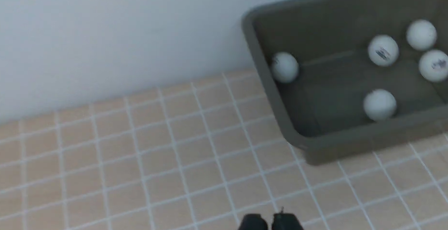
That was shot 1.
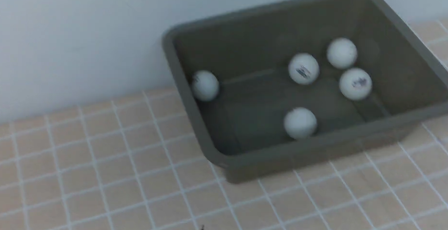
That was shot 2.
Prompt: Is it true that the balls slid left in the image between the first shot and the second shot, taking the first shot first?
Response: yes

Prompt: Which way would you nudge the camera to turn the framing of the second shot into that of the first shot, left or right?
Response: left

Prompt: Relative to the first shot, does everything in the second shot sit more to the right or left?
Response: left

